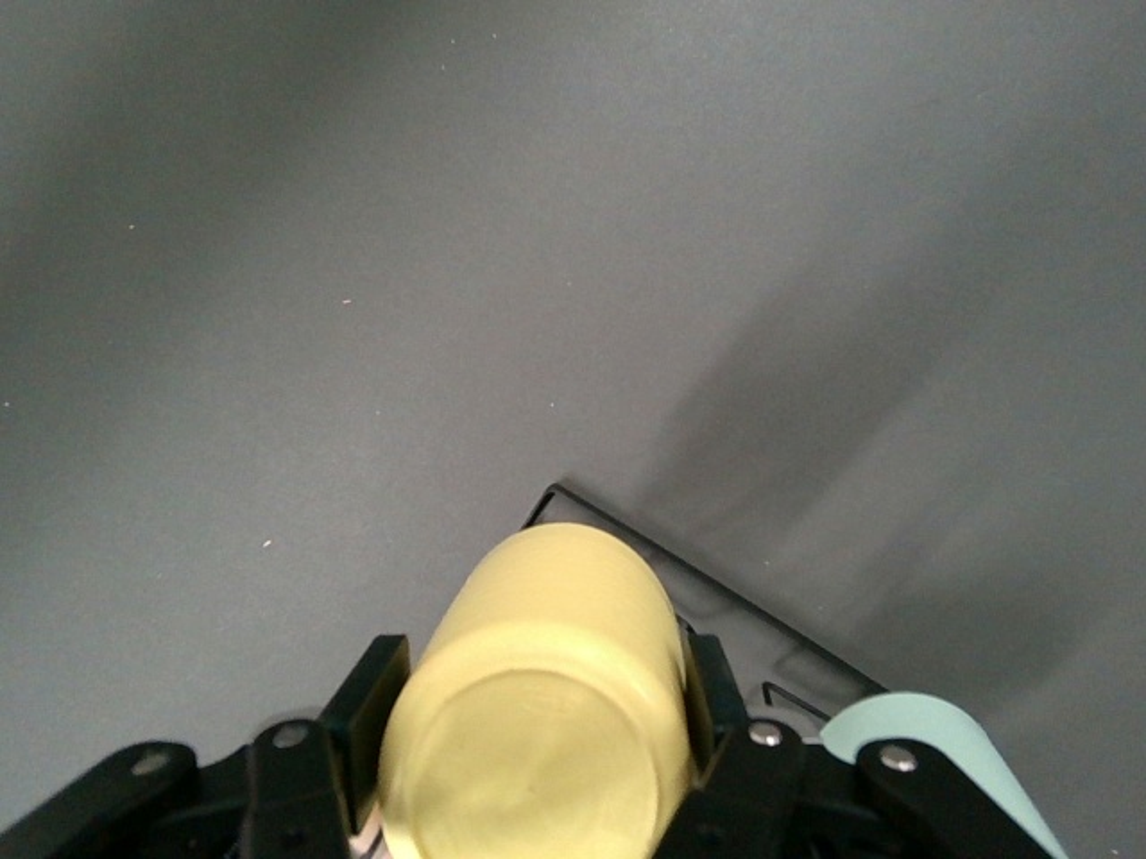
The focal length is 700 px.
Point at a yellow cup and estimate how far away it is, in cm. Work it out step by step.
Location: (538, 707)
Edge pixels: (401, 690), (683, 690)
Size in the image = 683 - 401 = 282 px
Real size ≈ 5.4 cm
Depth = focal length × real size / size in the image = 700 × 5.4 / 282 = 13.4 cm
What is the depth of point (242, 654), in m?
0.360
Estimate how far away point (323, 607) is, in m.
0.355
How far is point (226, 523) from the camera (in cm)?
35.1
